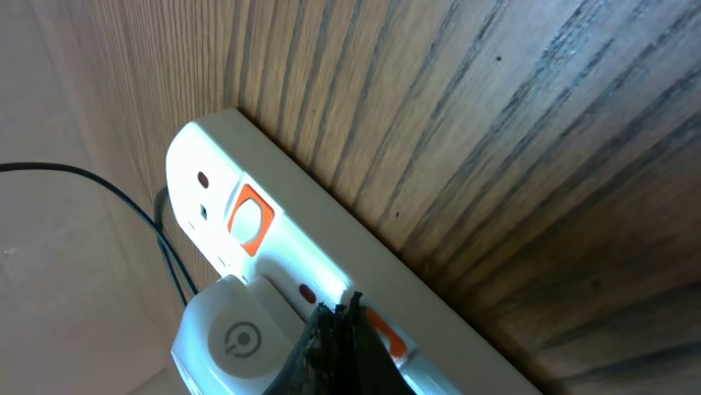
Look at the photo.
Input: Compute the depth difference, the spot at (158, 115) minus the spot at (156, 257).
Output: Approximately -189 millimeters.
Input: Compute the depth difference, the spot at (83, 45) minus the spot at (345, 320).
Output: Approximately 155 millimeters.
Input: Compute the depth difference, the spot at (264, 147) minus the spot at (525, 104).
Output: Approximately 59 millimeters.
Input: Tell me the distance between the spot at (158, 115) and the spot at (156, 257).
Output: About 243 millimeters apart.
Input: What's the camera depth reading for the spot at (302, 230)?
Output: Roughly 108 millimeters.
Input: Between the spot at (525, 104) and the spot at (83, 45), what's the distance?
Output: Approximately 284 millimeters.
